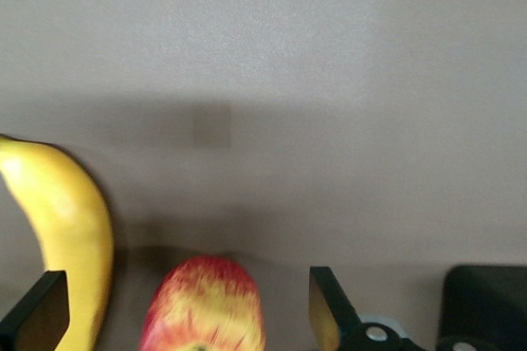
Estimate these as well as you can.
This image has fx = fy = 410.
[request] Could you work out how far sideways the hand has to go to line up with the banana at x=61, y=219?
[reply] Around 7.5 centimeters to the left.
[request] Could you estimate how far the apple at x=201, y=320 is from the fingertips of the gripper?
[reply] Around 5.5 centimeters to the apple at x=201, y=320.
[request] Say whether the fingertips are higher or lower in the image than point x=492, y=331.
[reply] In the image, the fingertips appear higher than point x=492, y=331.
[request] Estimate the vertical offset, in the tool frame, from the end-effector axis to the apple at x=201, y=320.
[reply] You'd move 4.1 centimeters down.
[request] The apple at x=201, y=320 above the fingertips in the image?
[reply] No.
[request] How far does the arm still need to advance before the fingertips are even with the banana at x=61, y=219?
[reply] Around 6.1 centimeters forward.
